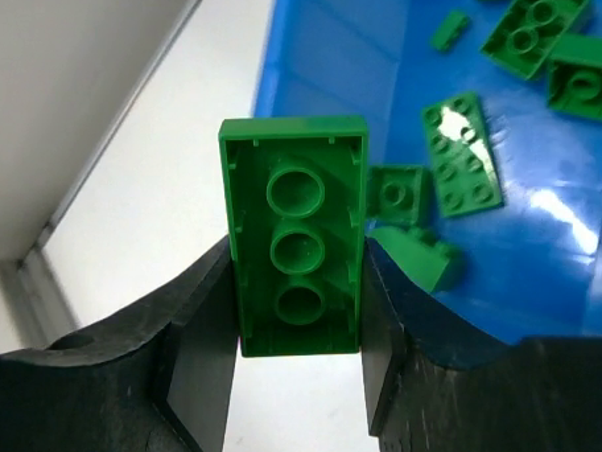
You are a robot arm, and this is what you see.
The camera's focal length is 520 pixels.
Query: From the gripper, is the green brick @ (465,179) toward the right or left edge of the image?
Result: Right.
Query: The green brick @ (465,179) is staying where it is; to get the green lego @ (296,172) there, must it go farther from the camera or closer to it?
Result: Farther.
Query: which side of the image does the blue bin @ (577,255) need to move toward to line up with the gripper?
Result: Left.
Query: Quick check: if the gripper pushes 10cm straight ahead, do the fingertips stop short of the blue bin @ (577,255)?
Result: No.
